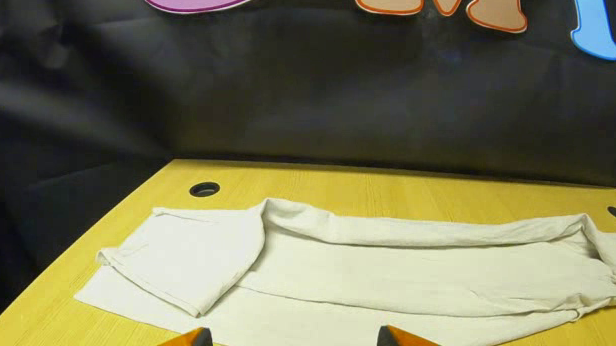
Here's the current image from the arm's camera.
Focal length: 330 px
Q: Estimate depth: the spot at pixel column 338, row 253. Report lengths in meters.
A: 0.358 meters
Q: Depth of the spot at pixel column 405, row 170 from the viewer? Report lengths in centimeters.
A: 58.7 centimeters
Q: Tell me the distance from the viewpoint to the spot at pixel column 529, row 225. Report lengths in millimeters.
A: 379 millimeters
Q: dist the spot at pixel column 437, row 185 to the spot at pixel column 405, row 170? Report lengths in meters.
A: 0.076 meters
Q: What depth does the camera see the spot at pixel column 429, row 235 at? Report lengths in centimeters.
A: 37.3 centimeters
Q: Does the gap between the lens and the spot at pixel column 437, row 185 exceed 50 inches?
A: no
